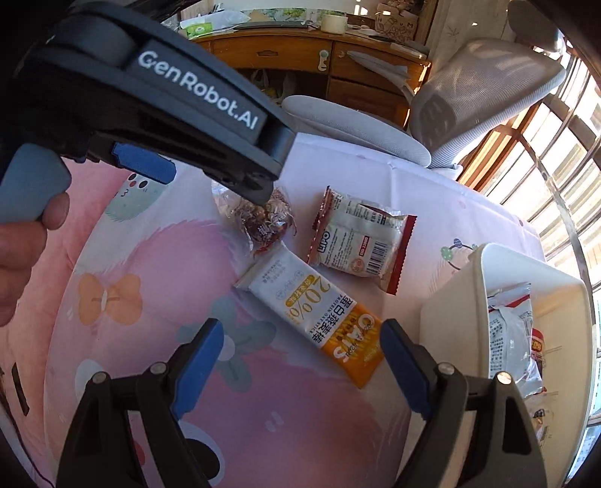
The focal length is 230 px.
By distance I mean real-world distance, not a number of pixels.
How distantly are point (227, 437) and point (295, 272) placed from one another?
14.5 cm

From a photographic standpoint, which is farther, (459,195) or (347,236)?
(459,195)

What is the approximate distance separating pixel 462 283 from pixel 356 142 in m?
0.243

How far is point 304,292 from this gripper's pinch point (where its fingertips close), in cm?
4.1

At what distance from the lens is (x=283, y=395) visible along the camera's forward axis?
150 millimetres

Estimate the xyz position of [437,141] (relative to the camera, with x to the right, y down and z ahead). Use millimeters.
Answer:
(281, -241, 368)

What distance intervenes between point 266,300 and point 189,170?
194mm

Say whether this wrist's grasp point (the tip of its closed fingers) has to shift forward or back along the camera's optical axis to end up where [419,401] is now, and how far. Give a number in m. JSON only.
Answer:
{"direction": "back", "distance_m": 0.064}

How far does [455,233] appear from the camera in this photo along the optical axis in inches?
8.94

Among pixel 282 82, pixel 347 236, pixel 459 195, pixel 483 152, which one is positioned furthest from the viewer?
pixel 282 82

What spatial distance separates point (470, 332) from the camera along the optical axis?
0.101 metres

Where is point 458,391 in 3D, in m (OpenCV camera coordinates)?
(0.054, 0.045, 0.055)

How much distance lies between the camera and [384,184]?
0.821 feet

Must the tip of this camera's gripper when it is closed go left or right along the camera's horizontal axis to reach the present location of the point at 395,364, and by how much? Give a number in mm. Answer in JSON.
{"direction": "right", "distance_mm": 42}

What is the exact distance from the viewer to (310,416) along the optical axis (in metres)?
0.143

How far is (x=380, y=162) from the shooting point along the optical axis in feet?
0.881

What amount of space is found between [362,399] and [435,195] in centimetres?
25.0

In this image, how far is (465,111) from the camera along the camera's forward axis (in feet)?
0.992

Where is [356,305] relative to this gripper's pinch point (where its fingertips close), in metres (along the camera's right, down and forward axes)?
(0.039, -0.002, 0.035)

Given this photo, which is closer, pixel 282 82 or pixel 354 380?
pixel 354 380

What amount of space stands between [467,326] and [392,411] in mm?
96

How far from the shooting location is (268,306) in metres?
0.168

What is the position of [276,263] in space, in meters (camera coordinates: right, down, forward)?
(-0.019, 0.004, 0.178)

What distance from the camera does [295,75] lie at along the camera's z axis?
95.3 cm

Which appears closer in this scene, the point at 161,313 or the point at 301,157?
the point at 161,313

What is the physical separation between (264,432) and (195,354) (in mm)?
108

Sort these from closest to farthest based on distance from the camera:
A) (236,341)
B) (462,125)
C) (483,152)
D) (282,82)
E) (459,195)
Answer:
(236,341), (459,195), (462,125), (483,152), (282,82)
